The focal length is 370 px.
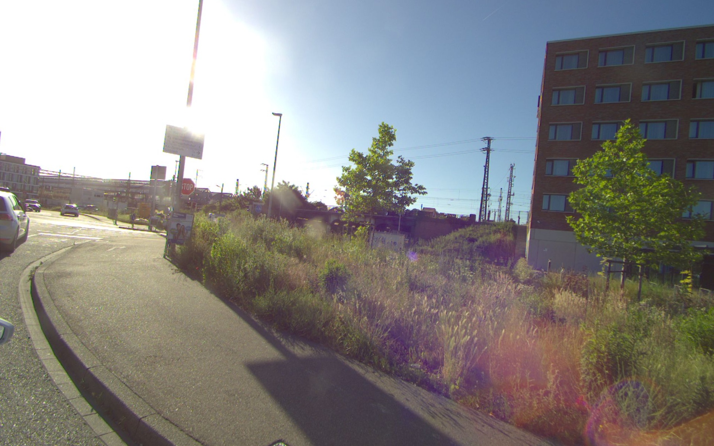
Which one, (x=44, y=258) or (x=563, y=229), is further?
(x=563, y=229)

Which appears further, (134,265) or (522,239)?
(522,239)

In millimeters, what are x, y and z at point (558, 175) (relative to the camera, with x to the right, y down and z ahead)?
(17311, -4775, 31824)

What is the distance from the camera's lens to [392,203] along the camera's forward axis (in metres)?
16.6

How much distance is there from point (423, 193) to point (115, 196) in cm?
4530

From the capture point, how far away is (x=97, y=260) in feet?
29.4

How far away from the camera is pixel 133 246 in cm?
1255

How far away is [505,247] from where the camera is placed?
135 feet

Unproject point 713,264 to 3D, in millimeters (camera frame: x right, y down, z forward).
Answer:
(26602, 2283, 27541)

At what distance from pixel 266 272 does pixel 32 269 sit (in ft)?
16.9

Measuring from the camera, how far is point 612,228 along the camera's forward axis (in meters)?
9.81

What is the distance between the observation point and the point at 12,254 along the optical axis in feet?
29.2

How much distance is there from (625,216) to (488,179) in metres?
59.7

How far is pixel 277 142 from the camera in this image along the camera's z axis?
25.0 m

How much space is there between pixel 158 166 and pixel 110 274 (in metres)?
30.6

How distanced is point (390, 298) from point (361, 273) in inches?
83.8

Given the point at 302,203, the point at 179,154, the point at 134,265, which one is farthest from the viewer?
the point at 302,203

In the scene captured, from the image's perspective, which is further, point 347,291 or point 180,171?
point 180,171

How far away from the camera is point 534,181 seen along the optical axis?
3262 centimetres

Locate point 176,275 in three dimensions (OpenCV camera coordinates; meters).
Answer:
(-3.78, 0.85, 7.59)

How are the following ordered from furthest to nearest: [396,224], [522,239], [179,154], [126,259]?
[396,224], [522,239], [179,154], [126,259]

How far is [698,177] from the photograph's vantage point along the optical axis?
28.3 metres

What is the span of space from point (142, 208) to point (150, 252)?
61.7m
